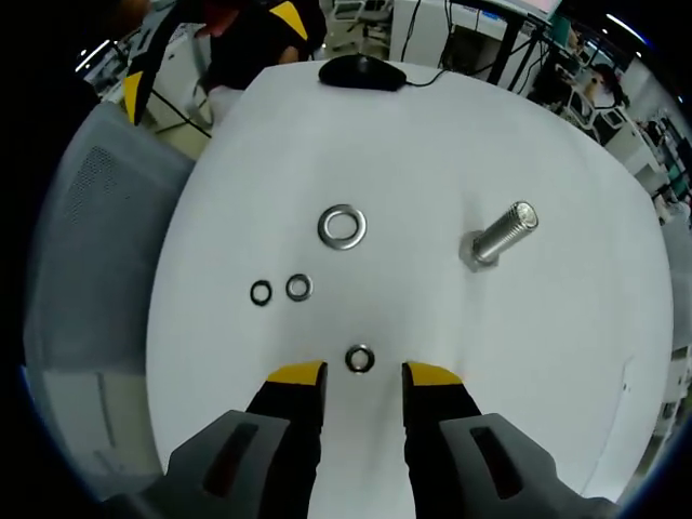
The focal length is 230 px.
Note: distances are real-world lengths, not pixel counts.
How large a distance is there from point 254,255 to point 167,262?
0.325ft

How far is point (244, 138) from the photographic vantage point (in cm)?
19.9

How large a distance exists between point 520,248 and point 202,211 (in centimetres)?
28.1

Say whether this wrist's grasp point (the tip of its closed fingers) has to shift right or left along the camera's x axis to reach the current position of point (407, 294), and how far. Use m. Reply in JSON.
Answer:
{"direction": "right", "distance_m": 0.031}

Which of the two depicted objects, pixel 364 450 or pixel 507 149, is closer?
pixel 364 450

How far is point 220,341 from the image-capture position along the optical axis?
14.1 cm

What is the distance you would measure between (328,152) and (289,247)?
0.303 feet

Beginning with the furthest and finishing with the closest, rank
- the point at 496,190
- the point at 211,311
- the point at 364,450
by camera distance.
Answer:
the point at 496,190, the point at 211,311, the point at 364,450

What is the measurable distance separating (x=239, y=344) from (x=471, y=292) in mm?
168

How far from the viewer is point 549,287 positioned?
14.5 cm

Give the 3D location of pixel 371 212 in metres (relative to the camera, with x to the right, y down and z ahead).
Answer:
(0.013, -0.038, 0.167)

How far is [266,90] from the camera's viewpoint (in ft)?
0.75

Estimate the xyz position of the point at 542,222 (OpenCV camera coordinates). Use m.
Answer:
(0.181, -0.040, 0.163)

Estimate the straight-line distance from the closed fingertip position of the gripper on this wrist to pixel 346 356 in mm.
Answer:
15

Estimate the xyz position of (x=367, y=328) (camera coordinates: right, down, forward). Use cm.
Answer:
(0.8, 4.1, 14.3)

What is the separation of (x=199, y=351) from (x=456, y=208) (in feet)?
0.76

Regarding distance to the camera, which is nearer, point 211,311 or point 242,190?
point 211,311

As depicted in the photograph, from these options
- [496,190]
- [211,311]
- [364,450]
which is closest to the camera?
[364,450]

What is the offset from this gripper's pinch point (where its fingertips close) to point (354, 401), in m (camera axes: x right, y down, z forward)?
(-0.004, 0.027, 0.003)

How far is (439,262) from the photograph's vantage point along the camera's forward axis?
0.15m

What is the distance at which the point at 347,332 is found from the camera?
142 millimetres

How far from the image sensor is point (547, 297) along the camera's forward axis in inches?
5.60

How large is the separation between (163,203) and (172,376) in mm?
174

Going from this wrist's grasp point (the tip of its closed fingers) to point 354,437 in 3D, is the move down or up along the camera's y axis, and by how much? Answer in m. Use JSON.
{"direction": "down", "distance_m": 0.053}

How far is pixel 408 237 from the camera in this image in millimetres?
160

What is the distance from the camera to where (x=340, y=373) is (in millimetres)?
134

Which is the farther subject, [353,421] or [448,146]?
[448,146]
